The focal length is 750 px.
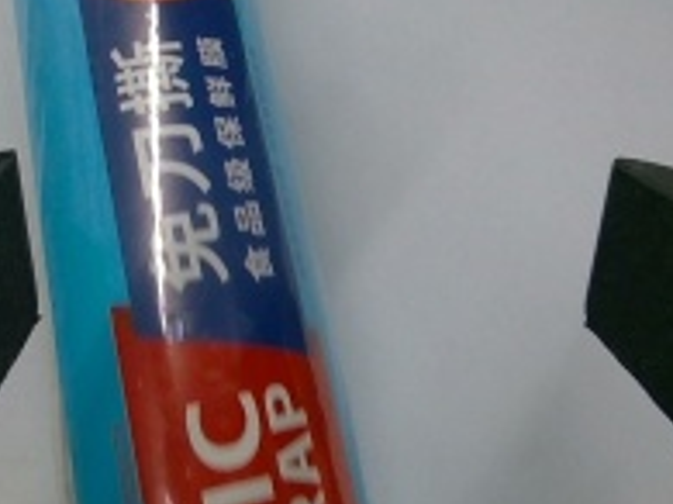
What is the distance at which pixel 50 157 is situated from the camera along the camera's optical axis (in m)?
0.14

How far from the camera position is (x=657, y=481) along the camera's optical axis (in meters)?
0.19

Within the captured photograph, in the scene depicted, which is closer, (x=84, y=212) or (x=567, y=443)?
(x=84, y=212)

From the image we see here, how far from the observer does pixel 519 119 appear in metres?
0.21

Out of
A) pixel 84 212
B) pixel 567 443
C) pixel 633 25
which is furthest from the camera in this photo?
pixel 633 25

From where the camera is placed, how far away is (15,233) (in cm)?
9.5

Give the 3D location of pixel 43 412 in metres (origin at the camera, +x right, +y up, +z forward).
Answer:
(-0.071, -0.039, 0.177)

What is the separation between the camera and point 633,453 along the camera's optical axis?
18.8 centimetres

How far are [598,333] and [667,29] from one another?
0.14 m

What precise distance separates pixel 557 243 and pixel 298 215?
0.08m

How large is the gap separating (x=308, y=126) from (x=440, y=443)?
0.09 metres

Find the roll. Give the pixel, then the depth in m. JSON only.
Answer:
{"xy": [198, 219], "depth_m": 0.134}

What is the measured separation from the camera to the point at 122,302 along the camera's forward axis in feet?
0.42

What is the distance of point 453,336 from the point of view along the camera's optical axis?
7.48 inches

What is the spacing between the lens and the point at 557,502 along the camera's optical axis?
0.18m

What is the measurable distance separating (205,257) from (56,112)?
0.141ft

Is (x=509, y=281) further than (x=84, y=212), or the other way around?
(x=509, y=281)

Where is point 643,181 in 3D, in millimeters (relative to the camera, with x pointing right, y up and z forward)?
(38, 9, 97)
